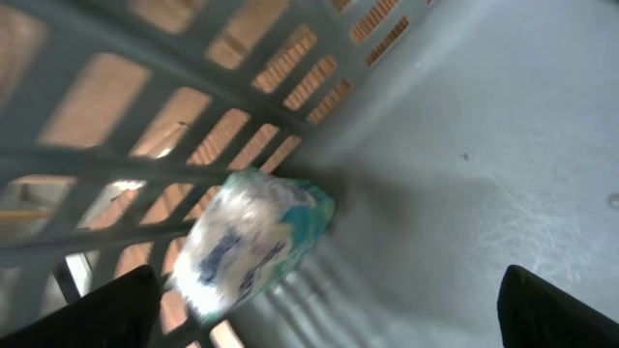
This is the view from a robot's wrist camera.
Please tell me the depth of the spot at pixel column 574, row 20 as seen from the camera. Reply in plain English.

Approximately 13.9 cm.

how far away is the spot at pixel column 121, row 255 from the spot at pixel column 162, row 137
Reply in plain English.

Close to 5.7 cm.

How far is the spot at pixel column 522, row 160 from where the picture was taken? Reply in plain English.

Looks like 14.6 cm.

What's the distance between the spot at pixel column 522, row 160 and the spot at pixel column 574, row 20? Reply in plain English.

6.6 cm or so.

